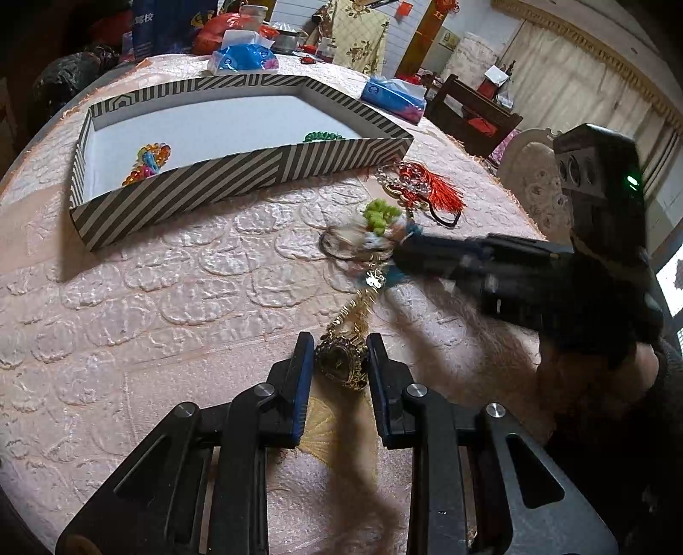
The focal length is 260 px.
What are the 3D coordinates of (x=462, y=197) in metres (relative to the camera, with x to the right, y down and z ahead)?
(0.159, -0.105, 0.296)

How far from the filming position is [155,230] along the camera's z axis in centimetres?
13.6

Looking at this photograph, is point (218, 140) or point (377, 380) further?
point (218, 140)

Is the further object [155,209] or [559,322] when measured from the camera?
[155,209]

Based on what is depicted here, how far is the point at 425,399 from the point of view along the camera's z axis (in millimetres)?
73

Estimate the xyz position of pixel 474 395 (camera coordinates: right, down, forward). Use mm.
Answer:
(87, 73, 140)

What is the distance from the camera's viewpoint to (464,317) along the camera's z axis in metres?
0.177

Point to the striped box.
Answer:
(239, 172)

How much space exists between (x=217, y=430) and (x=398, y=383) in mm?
62

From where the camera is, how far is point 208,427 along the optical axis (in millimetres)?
64

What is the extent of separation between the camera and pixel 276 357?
121 millimetres

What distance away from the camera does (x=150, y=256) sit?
0.126 m

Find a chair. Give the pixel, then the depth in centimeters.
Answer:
(533, 179), 66.3 centimeters

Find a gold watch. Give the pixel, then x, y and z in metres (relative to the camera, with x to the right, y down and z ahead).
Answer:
(342,361), at (0.002, 0.036, 0.114)

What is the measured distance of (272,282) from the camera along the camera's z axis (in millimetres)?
145

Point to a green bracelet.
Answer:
[322, 136]

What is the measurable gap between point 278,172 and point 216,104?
0.200 meters

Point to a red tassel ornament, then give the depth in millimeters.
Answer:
(431, 190), 269 millimeters

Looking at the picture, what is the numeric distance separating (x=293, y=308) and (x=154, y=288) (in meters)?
0.079

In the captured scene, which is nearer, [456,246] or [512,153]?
[456,246]

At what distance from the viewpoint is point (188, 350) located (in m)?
0.107

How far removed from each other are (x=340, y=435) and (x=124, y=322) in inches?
4.76
